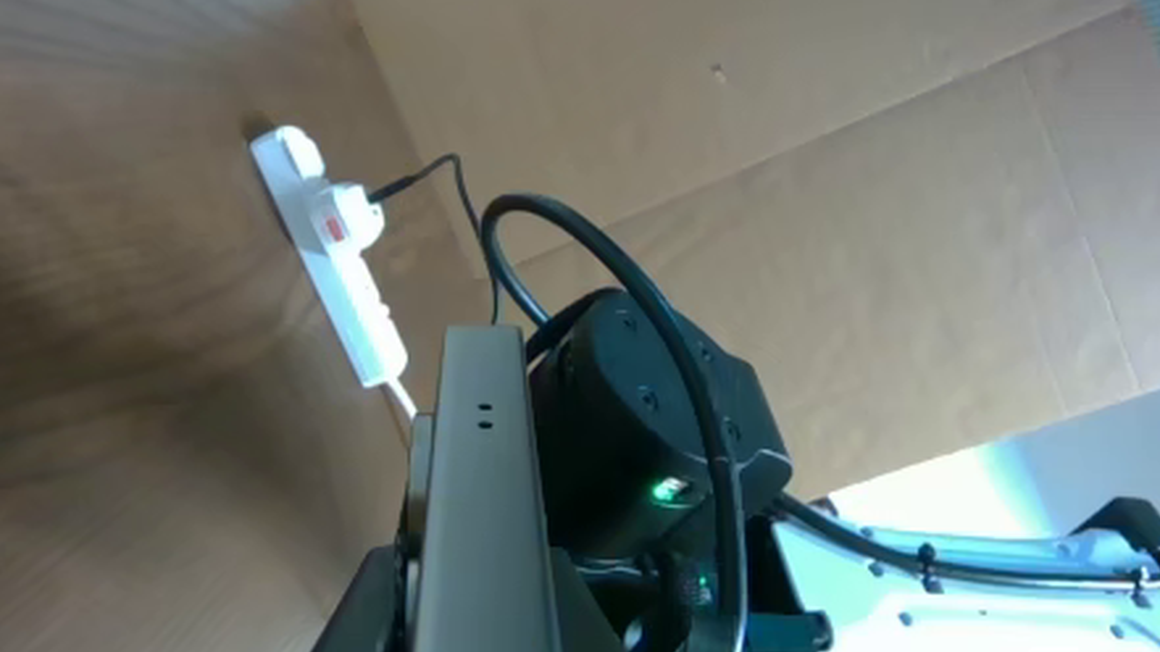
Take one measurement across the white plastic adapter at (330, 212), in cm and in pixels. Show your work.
Real span ≈ 20.4 cm
Endpoints: (288, 126), (404, 365)
Span in pixels = sqrt((404 - 288)^2 + (365 - 126)^2) = 266 px
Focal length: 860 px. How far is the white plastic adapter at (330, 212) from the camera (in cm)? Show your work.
Distance from the camera = focal length * real span / span in pixels = 860 * 20.4 / 266 = 66.0 cm
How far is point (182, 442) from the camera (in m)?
0.435
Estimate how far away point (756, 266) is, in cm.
98.7
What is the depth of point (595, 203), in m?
1.013
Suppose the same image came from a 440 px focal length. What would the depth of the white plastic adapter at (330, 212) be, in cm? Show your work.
Distance from the camera = focal length * real span / span in pixels = 440 * 20.4 / 266 = 33.7 cm
